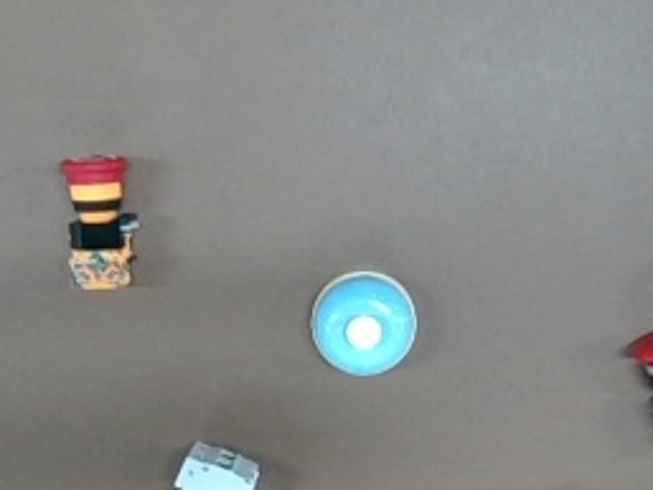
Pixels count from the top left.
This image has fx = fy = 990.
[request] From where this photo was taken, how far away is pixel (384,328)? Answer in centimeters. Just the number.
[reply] 57.6
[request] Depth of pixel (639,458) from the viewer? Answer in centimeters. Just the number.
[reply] 60.9
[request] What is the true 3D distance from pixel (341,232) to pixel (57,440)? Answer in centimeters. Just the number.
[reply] 22.5
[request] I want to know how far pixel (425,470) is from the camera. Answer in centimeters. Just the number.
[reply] 61.7
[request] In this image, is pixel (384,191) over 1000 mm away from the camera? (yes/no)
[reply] no
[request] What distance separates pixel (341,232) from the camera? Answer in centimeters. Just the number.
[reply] 60.4
